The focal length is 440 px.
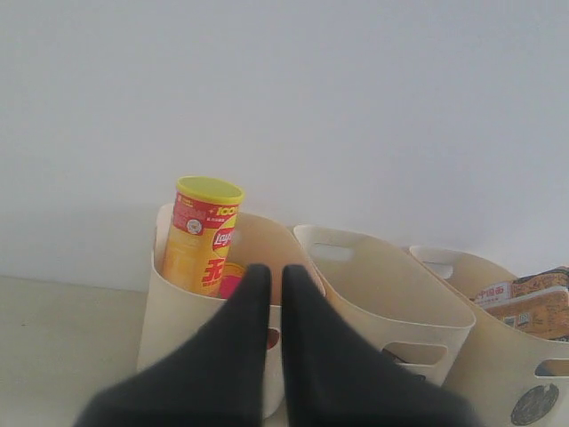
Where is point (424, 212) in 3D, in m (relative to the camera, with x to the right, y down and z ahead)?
(0.222, 0.028, 0.688)

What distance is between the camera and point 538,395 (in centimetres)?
53.3

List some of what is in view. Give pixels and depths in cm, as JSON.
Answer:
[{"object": "yellow tube", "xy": [201, 238], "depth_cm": 44.5}]

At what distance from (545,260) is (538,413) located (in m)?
0.304

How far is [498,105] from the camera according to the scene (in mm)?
642

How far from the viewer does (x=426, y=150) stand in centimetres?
64.7

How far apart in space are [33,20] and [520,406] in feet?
2.394

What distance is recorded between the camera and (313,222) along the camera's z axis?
0.657 meters

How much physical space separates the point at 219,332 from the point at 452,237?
70.2cm

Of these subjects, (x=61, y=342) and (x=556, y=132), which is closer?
(x=61, y=342)

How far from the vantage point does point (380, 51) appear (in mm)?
577

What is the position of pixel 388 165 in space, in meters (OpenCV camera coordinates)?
(0.155, -0.041, 0.645)

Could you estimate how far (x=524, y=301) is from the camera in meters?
0.608

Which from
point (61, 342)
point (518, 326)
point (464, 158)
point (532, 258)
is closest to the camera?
point (61, 342)

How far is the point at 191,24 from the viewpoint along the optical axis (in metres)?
0.525

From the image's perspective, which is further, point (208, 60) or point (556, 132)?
point (556, 132)

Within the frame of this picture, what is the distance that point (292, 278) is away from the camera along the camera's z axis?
4.12 inches

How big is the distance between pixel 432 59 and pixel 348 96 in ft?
0.409
